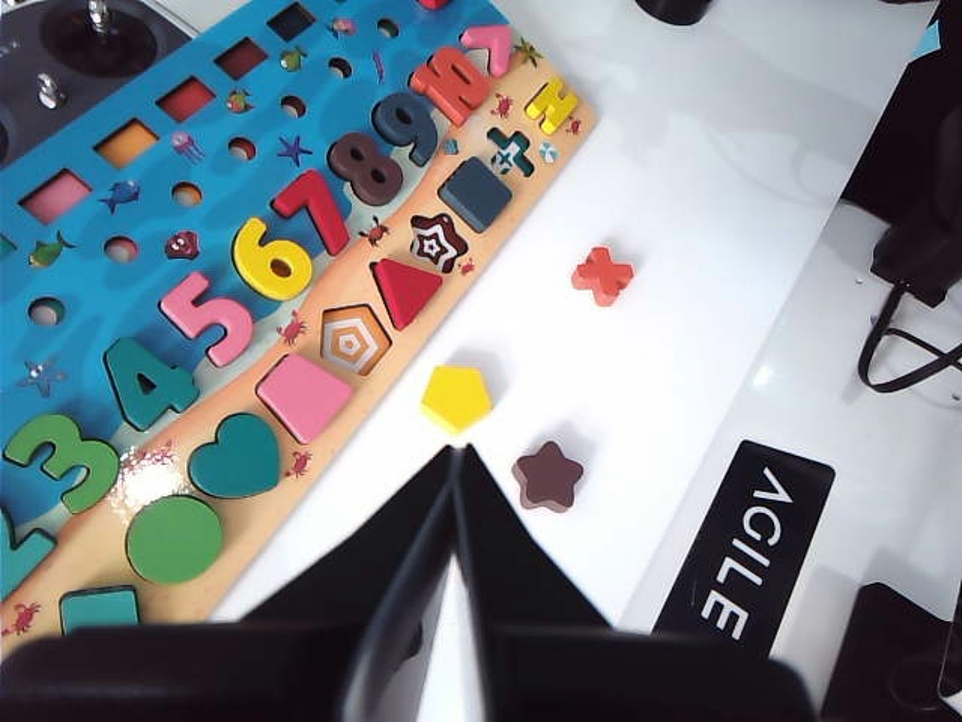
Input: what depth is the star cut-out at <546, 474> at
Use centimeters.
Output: 39.6 cm
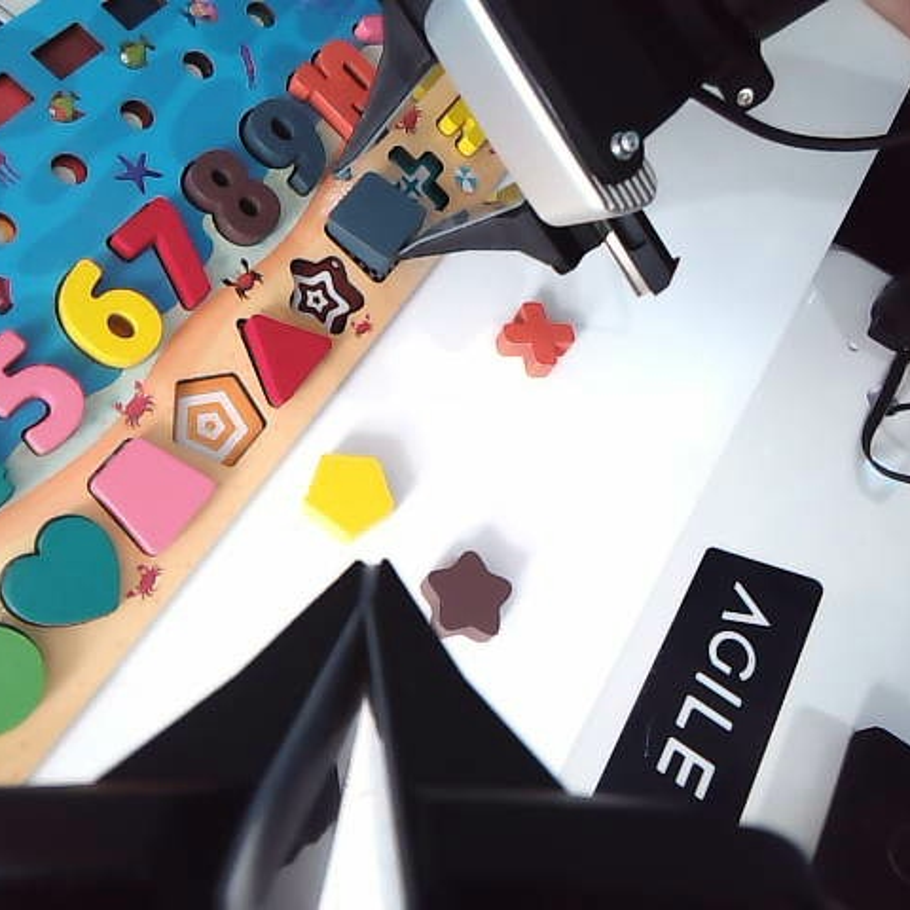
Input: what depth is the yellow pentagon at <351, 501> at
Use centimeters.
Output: 39.2 cm
